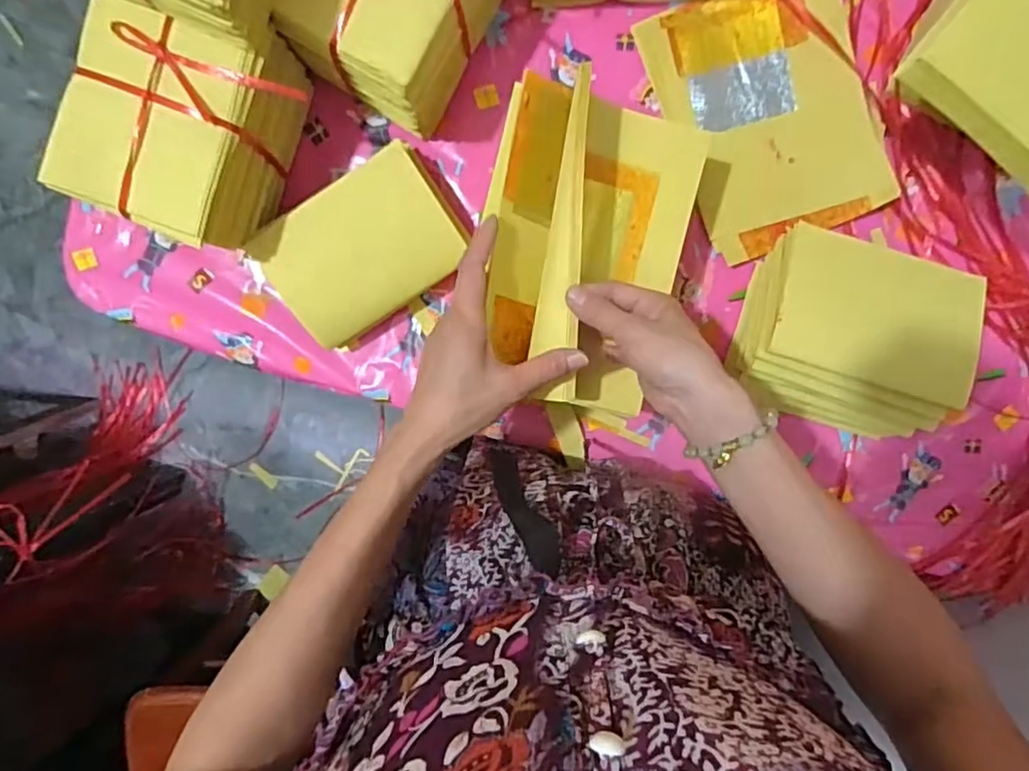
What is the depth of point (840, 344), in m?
0.490
